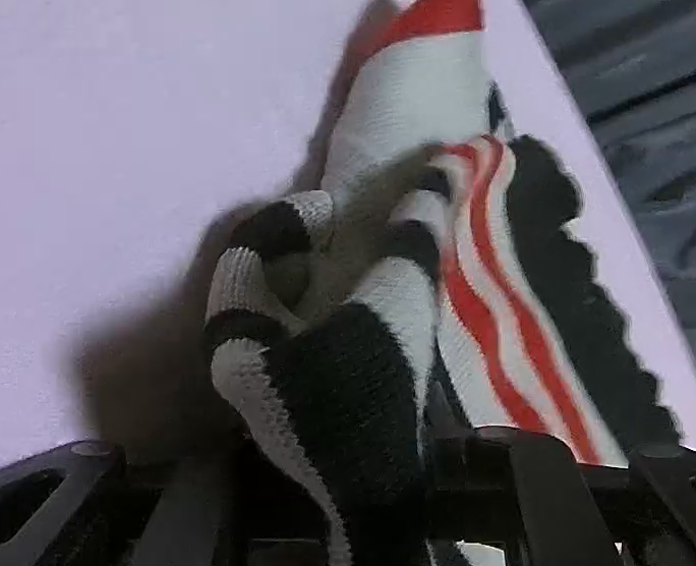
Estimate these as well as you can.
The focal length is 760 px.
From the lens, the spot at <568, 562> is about 2.9 inches away.
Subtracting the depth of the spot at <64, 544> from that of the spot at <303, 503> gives 0.8 inches.
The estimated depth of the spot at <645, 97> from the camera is 56.7 inches.
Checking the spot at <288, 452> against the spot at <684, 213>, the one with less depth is the spot at <288, 452>.
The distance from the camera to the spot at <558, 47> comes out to 56.7 inches.
